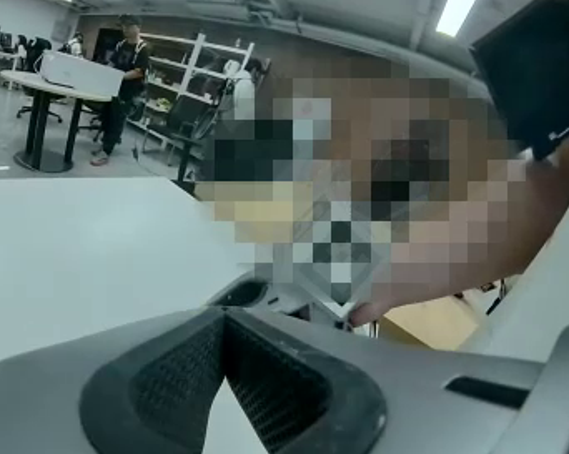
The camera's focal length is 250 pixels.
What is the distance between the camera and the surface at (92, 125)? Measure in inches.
105.5 inches
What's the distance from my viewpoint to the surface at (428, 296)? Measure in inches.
9.2 inches
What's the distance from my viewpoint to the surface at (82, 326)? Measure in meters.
0.190 meters
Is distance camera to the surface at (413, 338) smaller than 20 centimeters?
no
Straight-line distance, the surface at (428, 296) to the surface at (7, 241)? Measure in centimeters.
46.5 centimeters
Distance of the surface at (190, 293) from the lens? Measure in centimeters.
31.7 centimeters
